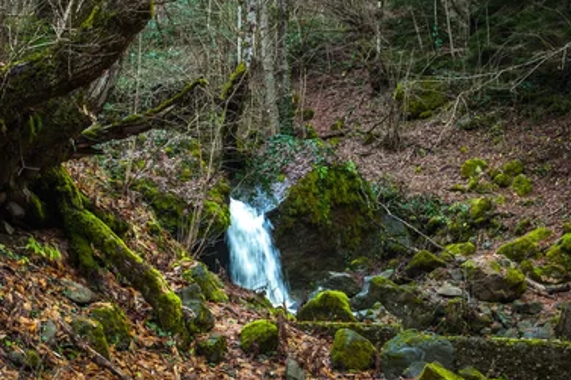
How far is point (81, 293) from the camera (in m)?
5.742
